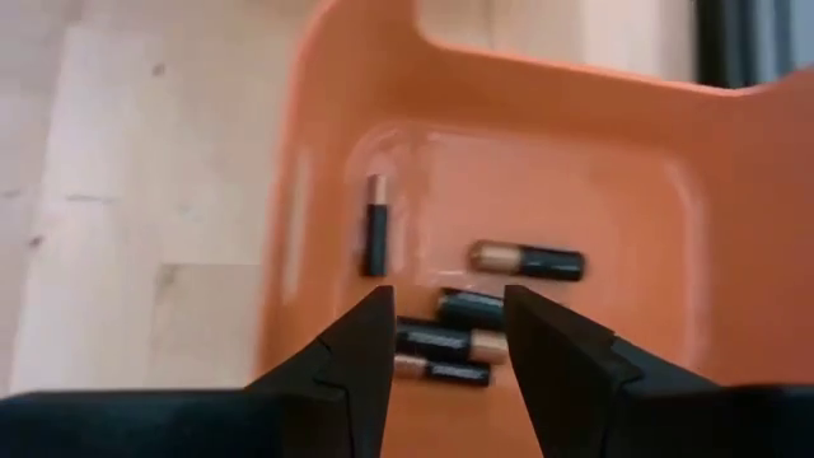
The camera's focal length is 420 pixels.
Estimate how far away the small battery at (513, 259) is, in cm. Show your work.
Actual size ≈ 4.9 cm
Edges: (469, 254), (584, 267)
Size in pixels = √((584 − 469)² + (267 − 254)²) = 116 px
Depth = focal length × actual size / size in pixels = 420 × 4.9 / 116 = 17.7 cm
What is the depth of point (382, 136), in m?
0.18
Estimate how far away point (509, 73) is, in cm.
16.3
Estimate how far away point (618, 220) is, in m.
0.19
